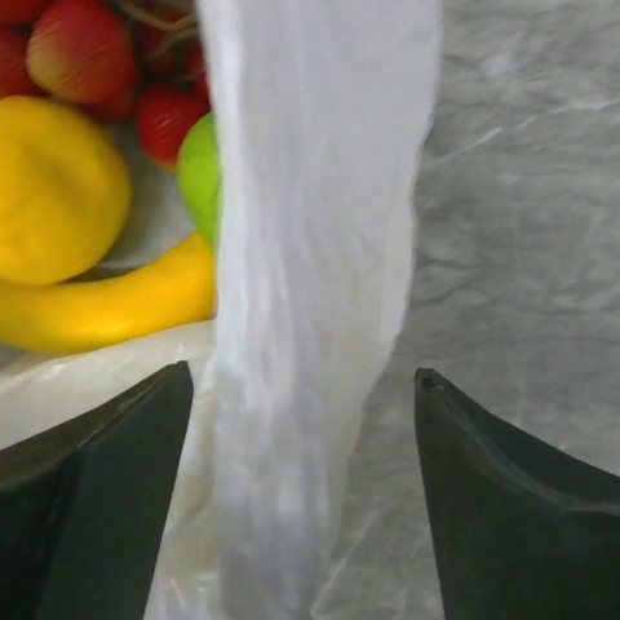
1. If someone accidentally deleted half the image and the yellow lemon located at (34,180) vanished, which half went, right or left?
Left.
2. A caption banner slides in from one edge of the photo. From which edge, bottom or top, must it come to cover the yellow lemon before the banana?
Top.
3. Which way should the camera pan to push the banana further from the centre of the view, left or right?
Right.
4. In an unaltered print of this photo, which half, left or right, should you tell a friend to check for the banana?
Left.
